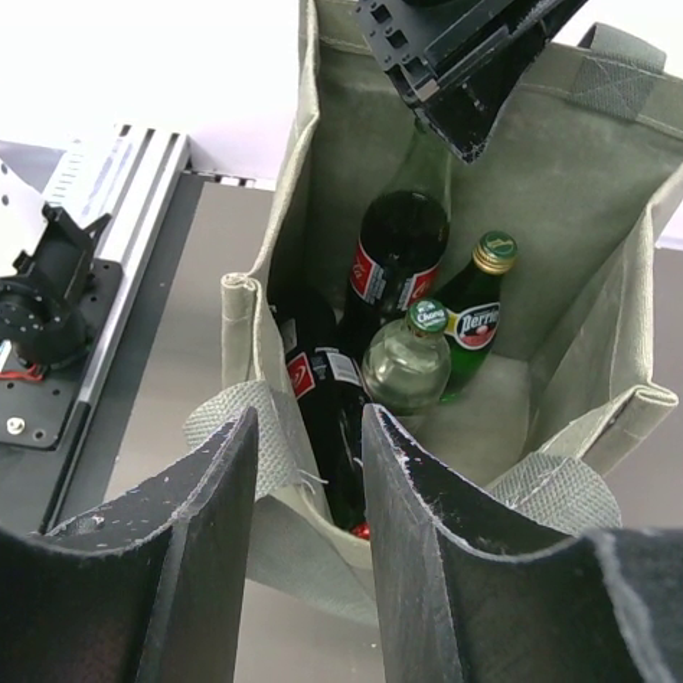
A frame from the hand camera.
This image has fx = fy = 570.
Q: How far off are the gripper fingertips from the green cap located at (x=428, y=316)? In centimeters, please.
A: 23.2 cm
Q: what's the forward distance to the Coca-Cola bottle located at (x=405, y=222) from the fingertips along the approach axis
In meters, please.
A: 0.222 m
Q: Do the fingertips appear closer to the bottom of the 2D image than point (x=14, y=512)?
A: No
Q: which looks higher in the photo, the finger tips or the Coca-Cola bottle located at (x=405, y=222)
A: The Coca-Cola bottle located at (x=405, y=222)
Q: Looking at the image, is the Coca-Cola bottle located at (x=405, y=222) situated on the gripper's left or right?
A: Right
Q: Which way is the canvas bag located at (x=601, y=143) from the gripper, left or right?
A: Right
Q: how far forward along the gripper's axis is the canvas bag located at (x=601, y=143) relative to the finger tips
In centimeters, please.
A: 22.2 cm
